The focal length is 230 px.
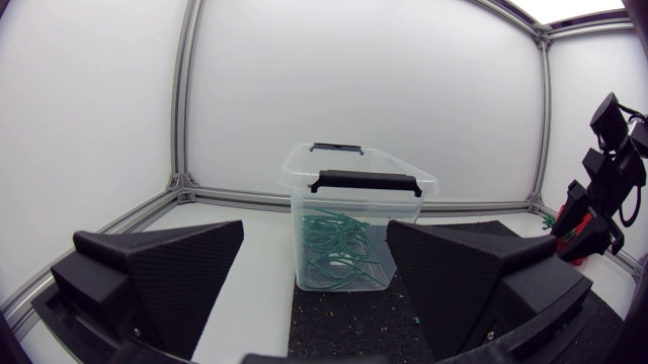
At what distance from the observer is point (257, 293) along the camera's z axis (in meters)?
0.29

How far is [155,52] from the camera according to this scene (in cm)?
42.2

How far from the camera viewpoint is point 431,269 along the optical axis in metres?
0.07

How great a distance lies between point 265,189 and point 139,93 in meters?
0.43

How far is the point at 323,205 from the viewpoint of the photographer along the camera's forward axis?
0.804 feet

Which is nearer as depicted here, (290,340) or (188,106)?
(290,340)

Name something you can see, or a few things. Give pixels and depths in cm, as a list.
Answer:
- bin (360, 233): 26.0 cm

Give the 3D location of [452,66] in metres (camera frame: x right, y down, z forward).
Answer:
(0.426, -0.306, 0.571)

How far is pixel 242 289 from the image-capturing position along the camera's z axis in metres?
0.29

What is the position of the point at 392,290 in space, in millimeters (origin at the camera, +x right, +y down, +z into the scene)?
(117, 189, 293)

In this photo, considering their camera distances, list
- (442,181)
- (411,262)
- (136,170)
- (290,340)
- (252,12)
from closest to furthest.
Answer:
(411,262) → (290,340) → (136,170) → (252,12) → (442,181)

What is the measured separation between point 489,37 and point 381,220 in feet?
2.65

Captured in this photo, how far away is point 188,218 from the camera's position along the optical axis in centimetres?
49.1

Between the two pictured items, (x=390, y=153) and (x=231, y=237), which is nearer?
(x=231, y=237)

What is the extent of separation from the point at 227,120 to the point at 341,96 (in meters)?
0.32

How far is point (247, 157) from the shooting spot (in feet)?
2.04

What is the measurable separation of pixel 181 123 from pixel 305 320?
1.893 feet

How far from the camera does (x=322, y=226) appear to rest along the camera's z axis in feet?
0.84
